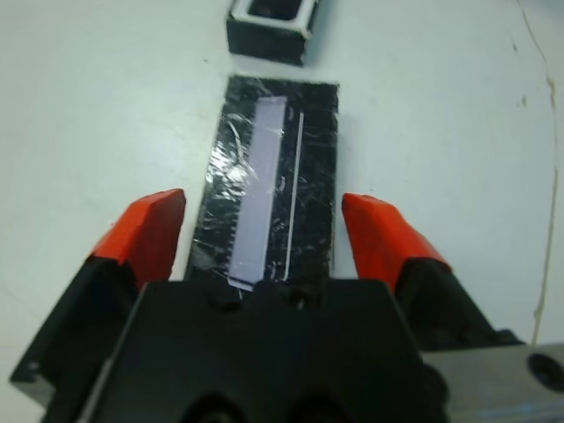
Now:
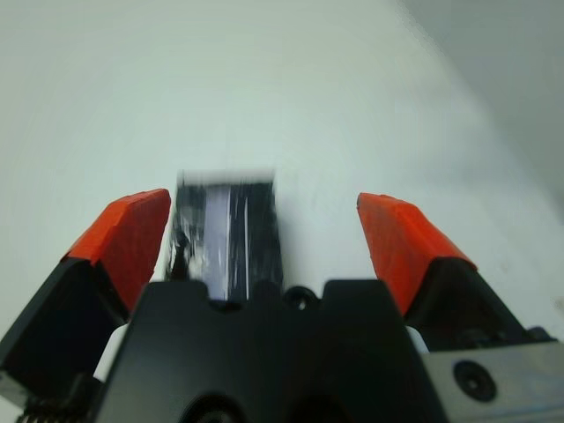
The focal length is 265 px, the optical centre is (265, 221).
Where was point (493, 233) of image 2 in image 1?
[540, 37]
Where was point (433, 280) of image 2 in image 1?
on the gripper
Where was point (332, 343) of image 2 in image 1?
on the gripper
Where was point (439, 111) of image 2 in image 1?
out of view
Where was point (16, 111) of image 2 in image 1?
out of view
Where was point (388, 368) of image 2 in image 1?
on the gripper
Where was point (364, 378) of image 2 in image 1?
on the gripper
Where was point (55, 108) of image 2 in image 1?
out of view
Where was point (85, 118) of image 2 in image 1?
out of view
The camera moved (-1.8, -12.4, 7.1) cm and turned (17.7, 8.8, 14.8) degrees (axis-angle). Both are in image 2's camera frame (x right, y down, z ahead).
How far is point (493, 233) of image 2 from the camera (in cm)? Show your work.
Match in image 1: (540, 37)
Lens distortion: too large to triangulate
Depth ≈ 18.3 cm
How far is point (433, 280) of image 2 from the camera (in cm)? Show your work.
Match in image 1: it moves with the camera, so can't triangulate
Depth ≈ 7.6 cm
